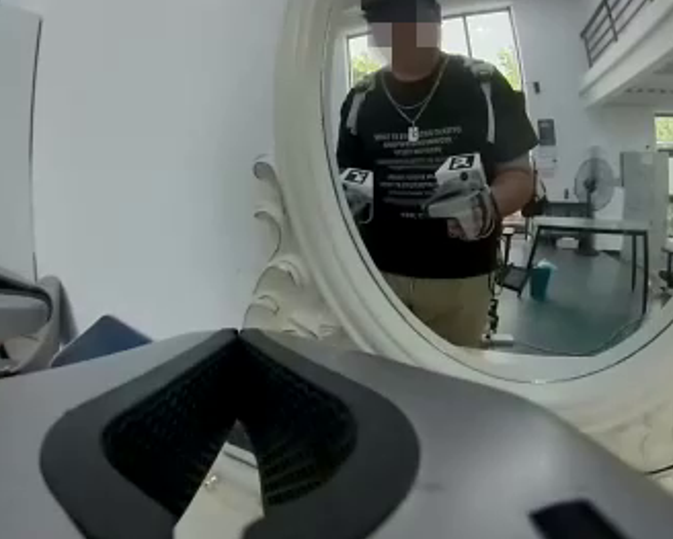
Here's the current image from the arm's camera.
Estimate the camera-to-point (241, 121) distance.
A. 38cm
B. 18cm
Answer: A.
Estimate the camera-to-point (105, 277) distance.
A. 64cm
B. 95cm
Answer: A.
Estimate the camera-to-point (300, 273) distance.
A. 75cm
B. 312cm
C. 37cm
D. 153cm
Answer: C.
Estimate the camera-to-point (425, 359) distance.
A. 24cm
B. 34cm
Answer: B.
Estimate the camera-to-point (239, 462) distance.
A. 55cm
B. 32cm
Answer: B.
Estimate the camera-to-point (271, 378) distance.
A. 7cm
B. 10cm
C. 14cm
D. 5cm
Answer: B.
